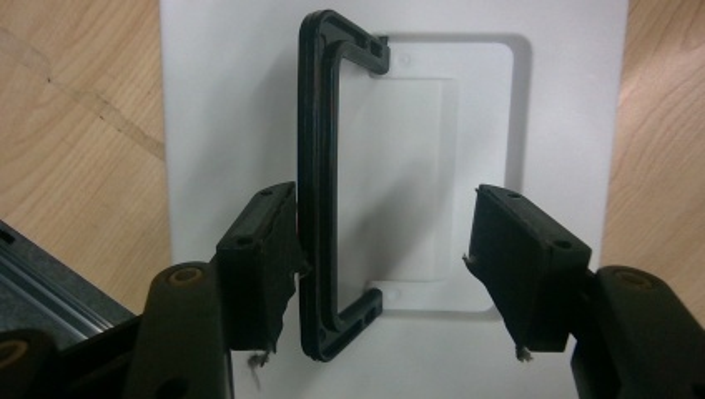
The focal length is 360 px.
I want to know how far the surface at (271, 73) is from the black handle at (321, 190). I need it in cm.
About 7.2 cm.
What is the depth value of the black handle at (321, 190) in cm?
About 9.4 cm.
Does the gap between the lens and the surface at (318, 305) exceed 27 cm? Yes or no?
No.
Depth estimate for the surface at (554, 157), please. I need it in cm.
About 14.0 cm.
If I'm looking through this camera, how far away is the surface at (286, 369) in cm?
About 16.0 cm.
